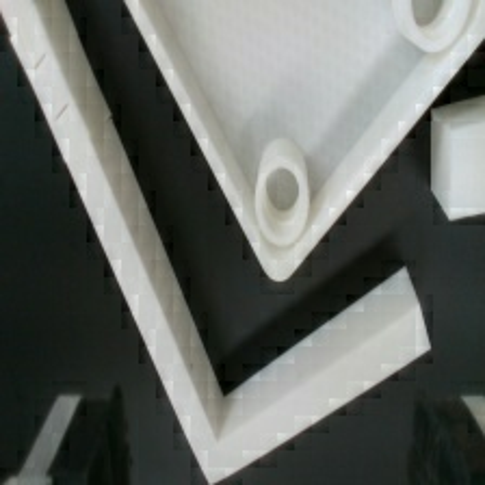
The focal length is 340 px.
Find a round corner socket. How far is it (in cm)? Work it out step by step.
Location: (282, 228)
Edges: (256, 192), (308, 192)
Apparent size = 308 - 256 = 52 px
Physical size: about 3.2 cm
Depth = focal length * physical size / apparent size = 340 * 3.2 / 52 = 20.9 cm
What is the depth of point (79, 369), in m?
0.30
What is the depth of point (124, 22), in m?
0.22
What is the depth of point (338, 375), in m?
0.23
